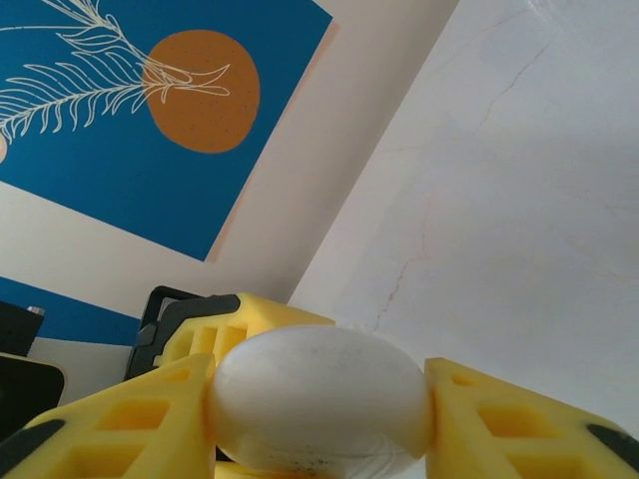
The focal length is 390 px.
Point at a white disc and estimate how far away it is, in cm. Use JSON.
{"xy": [319, 383], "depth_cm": 7.5}
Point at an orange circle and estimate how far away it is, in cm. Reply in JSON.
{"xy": [201, 90], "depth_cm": 53.2}
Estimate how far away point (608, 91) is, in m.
0.30
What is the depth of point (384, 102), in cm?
63.1
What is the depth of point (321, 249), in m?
0.58
